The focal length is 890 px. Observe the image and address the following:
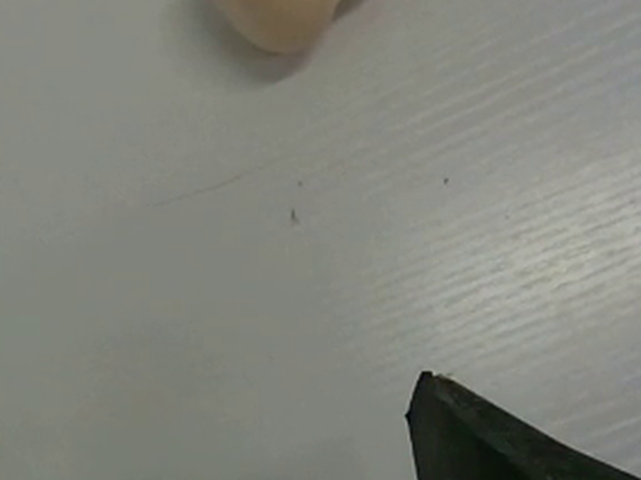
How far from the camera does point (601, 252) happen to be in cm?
23.9

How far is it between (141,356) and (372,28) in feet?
0.36

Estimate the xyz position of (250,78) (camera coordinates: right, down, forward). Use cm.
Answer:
(-2.0, -4.5, 24.9)

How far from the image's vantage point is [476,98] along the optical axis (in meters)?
0.25

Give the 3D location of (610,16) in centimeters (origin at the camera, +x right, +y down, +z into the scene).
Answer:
(7.6, -5.9, 25.2)

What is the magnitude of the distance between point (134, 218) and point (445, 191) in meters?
0.08

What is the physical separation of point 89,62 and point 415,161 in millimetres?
96

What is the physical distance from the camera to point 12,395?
23.1 centimetres

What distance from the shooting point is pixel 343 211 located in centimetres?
24.1

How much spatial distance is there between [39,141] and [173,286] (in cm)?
5.8

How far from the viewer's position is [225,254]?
0.784 ft

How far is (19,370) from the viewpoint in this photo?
0.763 ft

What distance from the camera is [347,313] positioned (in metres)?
0.24

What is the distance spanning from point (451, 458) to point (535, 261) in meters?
0.12

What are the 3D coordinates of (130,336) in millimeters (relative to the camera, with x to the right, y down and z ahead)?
(-52, 26, 235)

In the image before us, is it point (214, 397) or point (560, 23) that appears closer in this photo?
point (214, 397)

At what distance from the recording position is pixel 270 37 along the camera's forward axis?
0.23 metres

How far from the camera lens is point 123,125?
247 mm

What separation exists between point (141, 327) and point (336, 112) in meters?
0.08
